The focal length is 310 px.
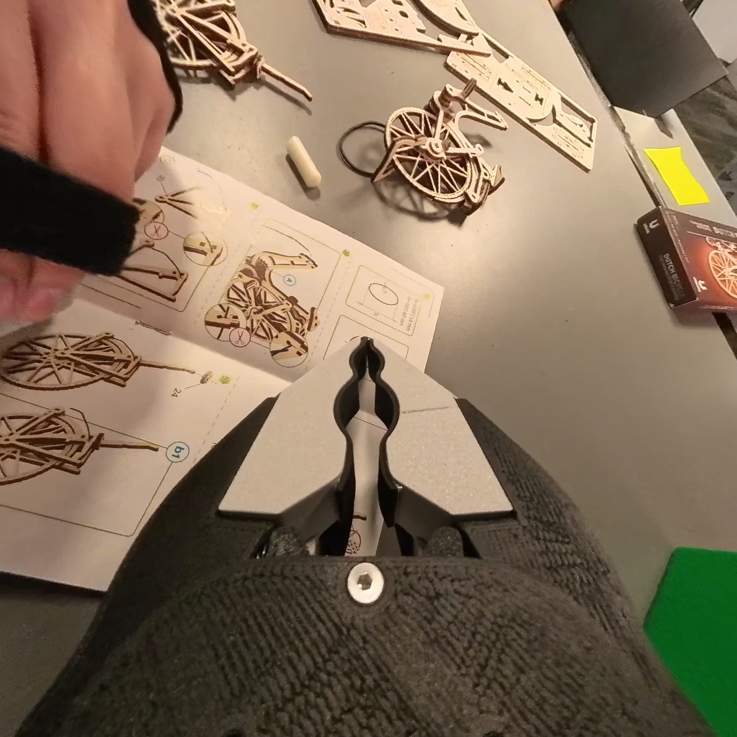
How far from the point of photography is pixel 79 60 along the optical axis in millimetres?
76

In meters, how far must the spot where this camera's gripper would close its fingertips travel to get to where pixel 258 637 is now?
0.122

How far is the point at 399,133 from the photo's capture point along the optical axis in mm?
198

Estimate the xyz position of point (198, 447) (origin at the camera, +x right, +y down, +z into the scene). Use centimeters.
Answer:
(-6.7, 3.1, 12.2)

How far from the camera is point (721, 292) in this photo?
0.269m

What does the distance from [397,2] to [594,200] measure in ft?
0.798

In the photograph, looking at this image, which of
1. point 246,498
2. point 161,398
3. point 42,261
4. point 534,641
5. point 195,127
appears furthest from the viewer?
point 195,127

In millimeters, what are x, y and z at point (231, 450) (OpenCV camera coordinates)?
(-35, 21, 79)

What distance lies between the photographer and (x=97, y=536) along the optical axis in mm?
105

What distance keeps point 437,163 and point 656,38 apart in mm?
472

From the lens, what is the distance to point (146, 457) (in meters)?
0.116

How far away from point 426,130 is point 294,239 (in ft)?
0.428

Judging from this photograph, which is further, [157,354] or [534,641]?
[157,354]

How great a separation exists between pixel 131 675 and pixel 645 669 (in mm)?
71

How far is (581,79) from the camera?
35.2cm

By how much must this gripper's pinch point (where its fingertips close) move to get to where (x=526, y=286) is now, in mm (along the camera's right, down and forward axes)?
(111, -44, 63)

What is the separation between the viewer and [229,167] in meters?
0.166

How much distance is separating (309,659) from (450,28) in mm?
442

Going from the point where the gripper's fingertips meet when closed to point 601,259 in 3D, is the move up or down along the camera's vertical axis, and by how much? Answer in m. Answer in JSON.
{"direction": "up", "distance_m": 0.077}

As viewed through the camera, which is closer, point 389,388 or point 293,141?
point 389,388

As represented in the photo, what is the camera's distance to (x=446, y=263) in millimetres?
198

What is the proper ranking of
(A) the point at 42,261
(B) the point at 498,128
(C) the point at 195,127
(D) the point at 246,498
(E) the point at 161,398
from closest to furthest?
1. (D) the point at 246,498
2. (A) the point at 42,261
3. (E) the point at 161,398
4. (C) the point at 195,127
5. (B) the point at 498,128

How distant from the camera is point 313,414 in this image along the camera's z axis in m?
0.090

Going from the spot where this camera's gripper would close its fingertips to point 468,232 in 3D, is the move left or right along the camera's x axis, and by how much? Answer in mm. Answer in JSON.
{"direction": "right", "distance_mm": 69}

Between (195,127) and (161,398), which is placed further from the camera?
(195,127)

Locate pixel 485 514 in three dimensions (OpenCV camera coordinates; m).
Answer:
(0.024, 0.030, 0.064)

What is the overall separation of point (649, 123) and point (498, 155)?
0.303m
